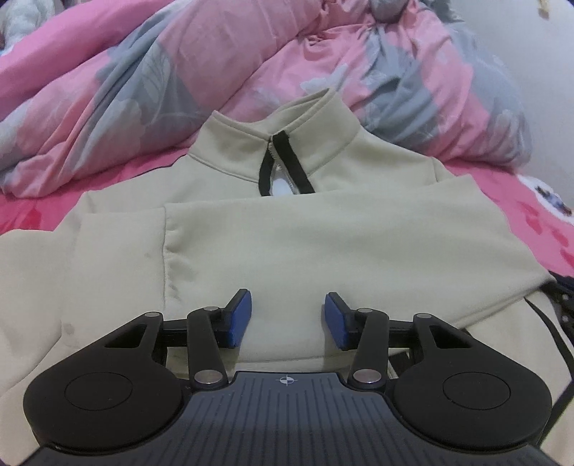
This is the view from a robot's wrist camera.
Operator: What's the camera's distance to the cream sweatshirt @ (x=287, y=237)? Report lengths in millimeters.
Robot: 201 millimeters.
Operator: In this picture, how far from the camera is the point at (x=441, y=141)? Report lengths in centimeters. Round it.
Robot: 34 centimeters or so.
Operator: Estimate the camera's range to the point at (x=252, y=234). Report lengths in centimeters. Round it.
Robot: 20 centimeters, roughly.
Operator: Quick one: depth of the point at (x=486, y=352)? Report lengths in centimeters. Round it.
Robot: I'd estimate 6 centimeters.
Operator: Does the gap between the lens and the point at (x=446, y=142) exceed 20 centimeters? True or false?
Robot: true
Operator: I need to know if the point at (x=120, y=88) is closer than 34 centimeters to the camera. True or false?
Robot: true
